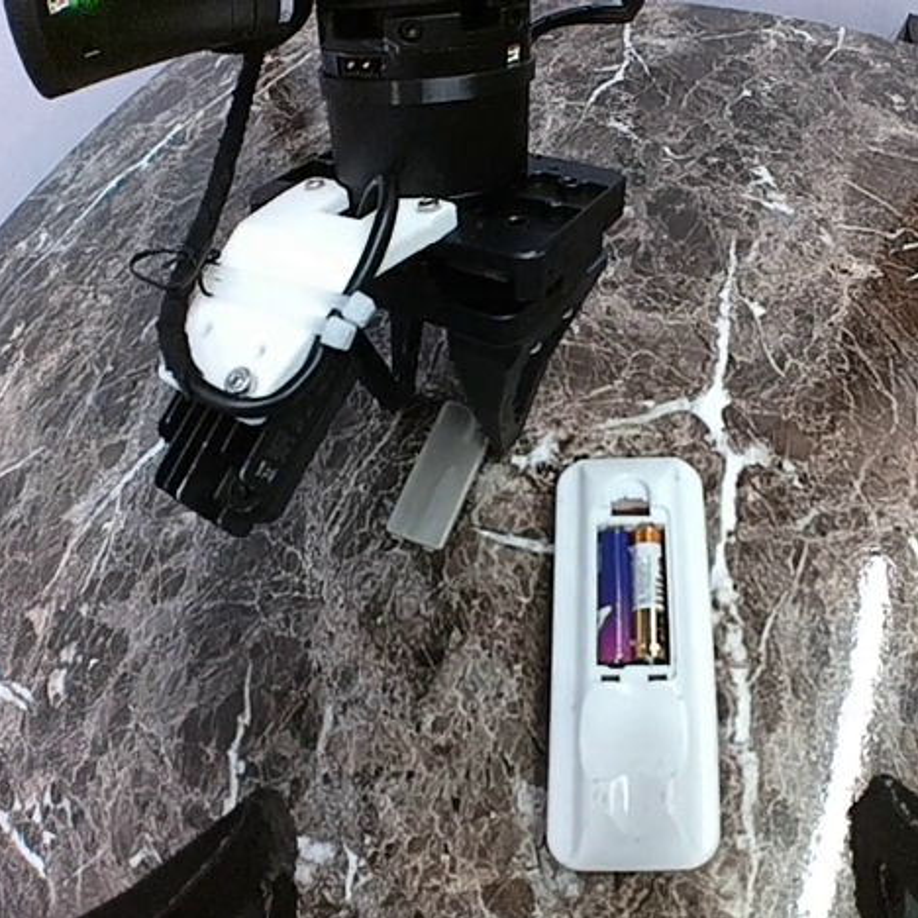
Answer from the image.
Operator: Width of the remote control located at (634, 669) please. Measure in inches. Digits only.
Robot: 1.9
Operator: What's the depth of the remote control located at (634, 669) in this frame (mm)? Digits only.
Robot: 187
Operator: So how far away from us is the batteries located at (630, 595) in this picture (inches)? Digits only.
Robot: 7.9
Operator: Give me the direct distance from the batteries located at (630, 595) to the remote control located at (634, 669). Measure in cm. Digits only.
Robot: 2.3
